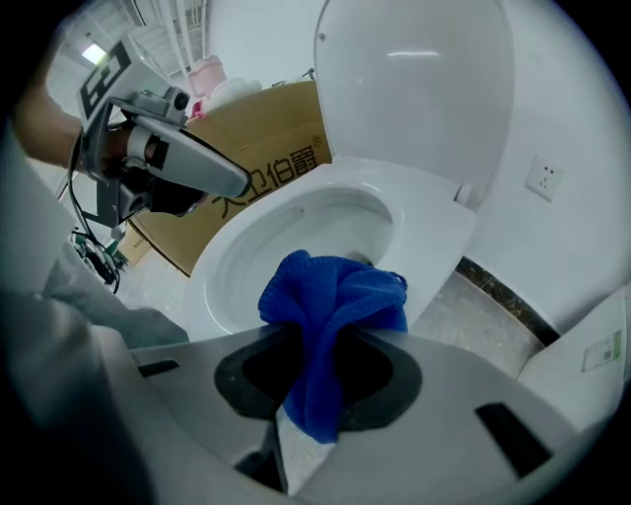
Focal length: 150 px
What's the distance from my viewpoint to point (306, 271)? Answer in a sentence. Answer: Seen from the camera, point (306, 271) lies at a depth of 11.2cm.
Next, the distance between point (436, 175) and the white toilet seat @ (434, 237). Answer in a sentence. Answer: A string stretched from point (436, 175) to the white toilet seat @ (434, 237) would measure 12.4cm.
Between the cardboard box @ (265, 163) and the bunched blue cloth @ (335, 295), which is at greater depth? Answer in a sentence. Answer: Of the pair the cardboard box @ (265, 163) and the bunched blue cloth @ (335, 295), the one farther out is the cardboard box.
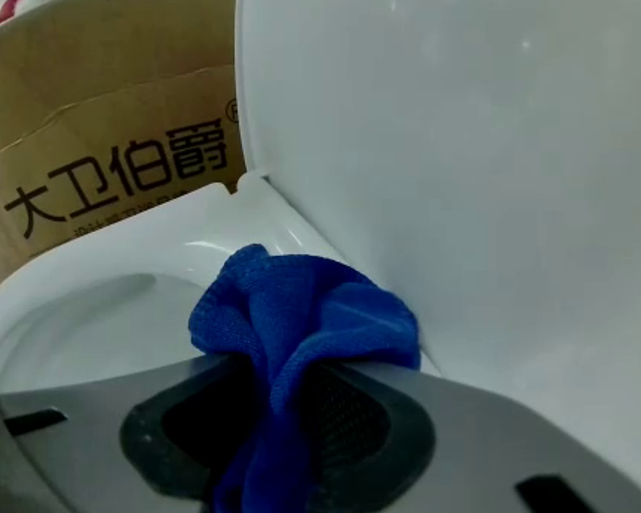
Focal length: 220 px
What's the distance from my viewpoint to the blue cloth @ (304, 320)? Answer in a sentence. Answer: Seen from the camera, the blue cloth @ (304, 320) lies at a depth of 10.3cm.
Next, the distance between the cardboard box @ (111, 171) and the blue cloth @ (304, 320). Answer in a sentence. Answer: A string stretched from the cardboard box @ (111, 171) to the blue cloth @ (304, 320) would measure 32.3cm.
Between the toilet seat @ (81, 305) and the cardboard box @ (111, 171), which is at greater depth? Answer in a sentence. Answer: Of the pair the toilet seat @ (81, 305) and the cardboard box @ (111, 171), the one farther out is the cardboard box.
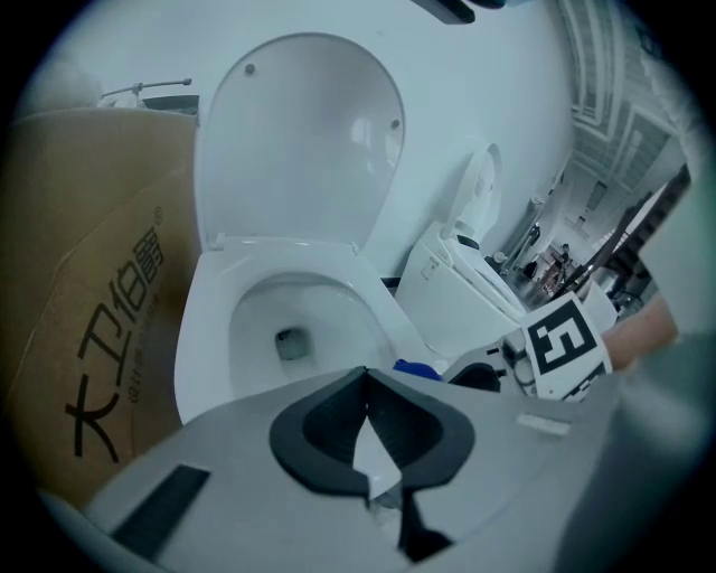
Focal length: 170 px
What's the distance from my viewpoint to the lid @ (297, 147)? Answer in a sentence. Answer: Seen from the camera, the lid @ (297, 147) lies at a depth of 23.3cm.
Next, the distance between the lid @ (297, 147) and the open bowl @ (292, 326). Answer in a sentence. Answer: A string stretched from the lid @ (297, 147) to the open bowl @ (292, 326) would measure 41.4cm.
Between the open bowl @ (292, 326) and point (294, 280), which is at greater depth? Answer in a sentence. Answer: Of the pair the open bowl @ (292, 326) and point (294, 280), the one farther out is the open bowl @ (292, 326).
